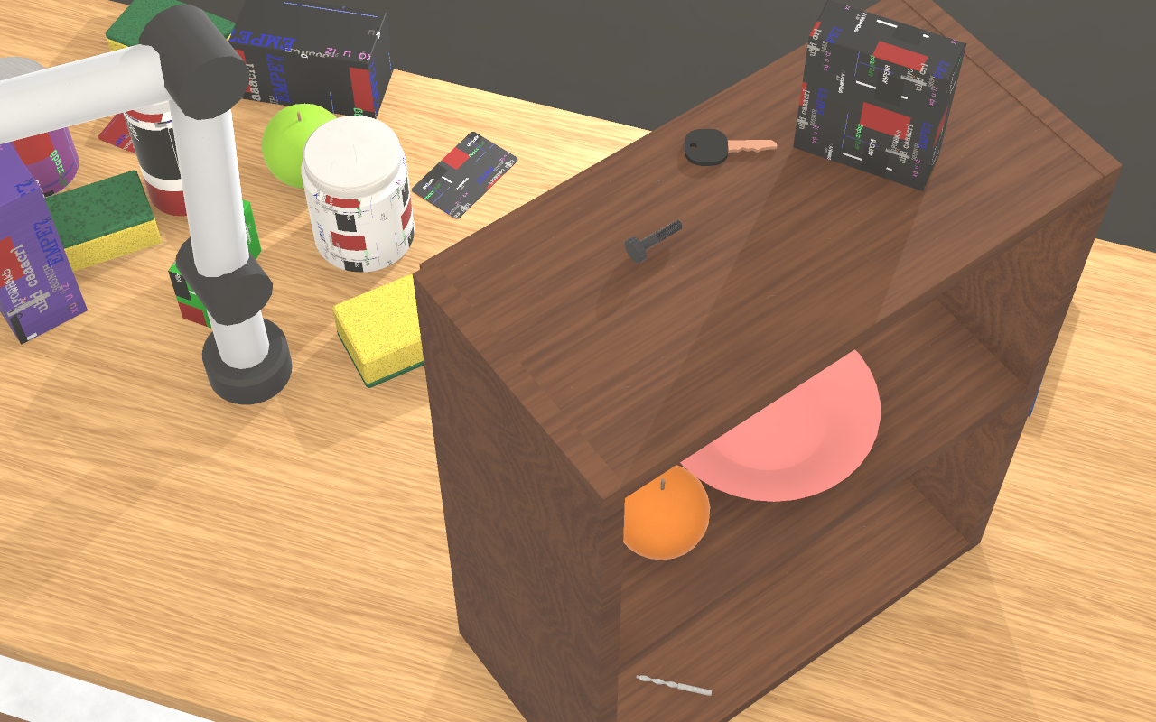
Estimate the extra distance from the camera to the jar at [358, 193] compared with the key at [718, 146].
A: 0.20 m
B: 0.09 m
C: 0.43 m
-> C
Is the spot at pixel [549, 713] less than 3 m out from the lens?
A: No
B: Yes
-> B
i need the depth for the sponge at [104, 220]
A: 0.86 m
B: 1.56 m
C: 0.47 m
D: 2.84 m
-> B
